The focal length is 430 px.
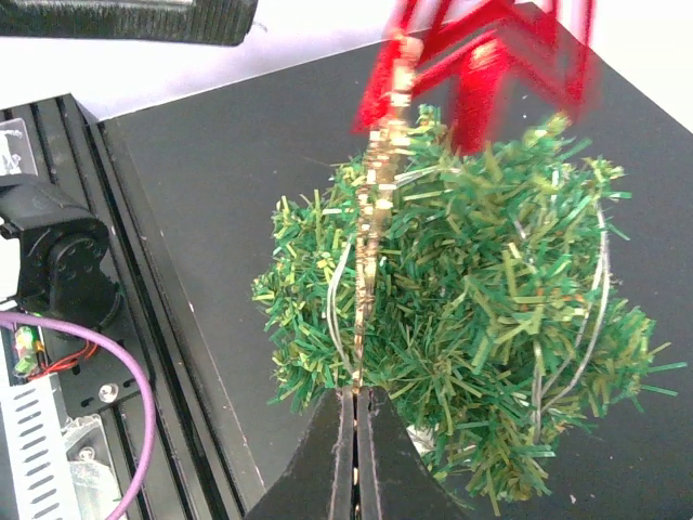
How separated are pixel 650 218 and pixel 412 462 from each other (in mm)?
582

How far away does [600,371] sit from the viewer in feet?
0.564

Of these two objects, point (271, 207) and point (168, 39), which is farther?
point (271, 207)

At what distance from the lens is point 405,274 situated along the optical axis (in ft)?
0.578

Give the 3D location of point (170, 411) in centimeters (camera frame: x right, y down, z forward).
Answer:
(-14.9, 13.0, 36.5)

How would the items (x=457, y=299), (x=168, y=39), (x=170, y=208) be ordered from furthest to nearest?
(x=170, y=208)
(x=457, y=299)
(x=168, y=39)

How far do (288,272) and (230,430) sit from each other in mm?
227

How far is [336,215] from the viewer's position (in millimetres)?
183

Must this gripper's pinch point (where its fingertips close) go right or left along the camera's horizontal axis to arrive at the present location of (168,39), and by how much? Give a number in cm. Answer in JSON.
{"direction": "left", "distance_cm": 5.6}

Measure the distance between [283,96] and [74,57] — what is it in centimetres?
25.5

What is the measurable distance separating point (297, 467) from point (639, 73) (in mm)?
780

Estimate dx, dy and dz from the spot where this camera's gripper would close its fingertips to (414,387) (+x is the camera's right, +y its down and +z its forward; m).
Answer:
(0.026, 0.017, 0.073)

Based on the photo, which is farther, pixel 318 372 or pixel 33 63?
pixel 33 63

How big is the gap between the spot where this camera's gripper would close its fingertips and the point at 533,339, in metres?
0.084

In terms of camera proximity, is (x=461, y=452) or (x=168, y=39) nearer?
(x=168, y=39)

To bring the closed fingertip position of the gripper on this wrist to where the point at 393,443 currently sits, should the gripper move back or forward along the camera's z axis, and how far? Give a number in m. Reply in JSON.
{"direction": "back", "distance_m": 0.029}

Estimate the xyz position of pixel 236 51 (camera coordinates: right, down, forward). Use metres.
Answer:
(-0.151, -0.300, 0.602)

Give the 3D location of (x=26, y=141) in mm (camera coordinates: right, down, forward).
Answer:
(-373, -142, 495)

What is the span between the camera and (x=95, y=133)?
0.527 meters

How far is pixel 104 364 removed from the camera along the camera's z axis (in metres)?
0.370

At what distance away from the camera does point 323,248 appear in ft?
0.597

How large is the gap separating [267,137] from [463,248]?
0.423 m

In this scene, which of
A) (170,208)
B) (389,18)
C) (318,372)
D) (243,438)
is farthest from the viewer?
(389,18)

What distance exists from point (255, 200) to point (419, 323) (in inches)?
13.83

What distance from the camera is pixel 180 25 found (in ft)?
0.407

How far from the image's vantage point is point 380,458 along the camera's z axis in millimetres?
61

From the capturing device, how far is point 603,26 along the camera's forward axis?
63.9 centimetres
